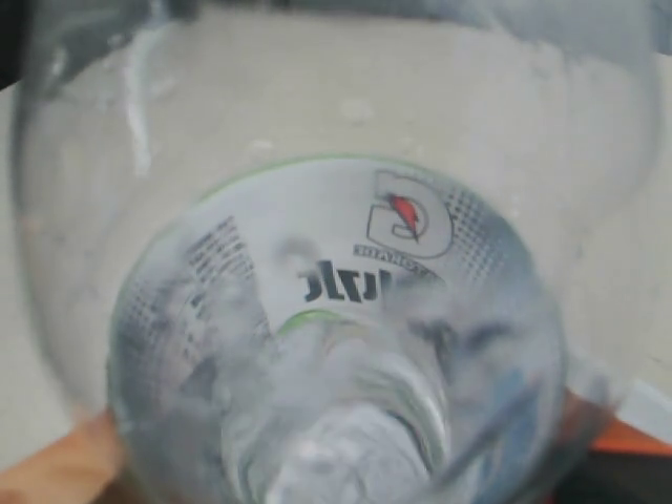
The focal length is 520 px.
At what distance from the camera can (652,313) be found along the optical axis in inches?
12.58

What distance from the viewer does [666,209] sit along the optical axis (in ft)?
1.20

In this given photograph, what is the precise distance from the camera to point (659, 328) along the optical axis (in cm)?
31.3

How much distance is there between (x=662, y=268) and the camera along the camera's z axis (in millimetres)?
338
